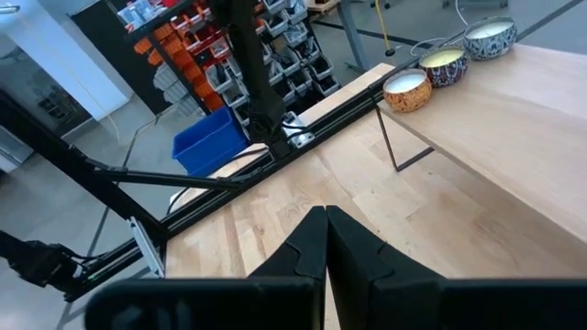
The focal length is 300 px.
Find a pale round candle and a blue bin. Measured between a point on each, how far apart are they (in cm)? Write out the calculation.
Pale round candle: pixel (492, 28), depth ≈ 40.0 cm
Blue bin: pixel (208, 143), depth ≈ 219.6 cm
Difference across the image ≈ 90.7 cm
Depth difference = 219.6 - 40.0 = 179.6 cm
Straight-line distance = sqrt(difference across the image^2 + depth difference^2) = sqrt(90.7^2 + 179.6^2) = 201.2 cm
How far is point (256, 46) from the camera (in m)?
0.55
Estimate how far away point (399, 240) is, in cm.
44.5
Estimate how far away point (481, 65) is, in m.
0.41
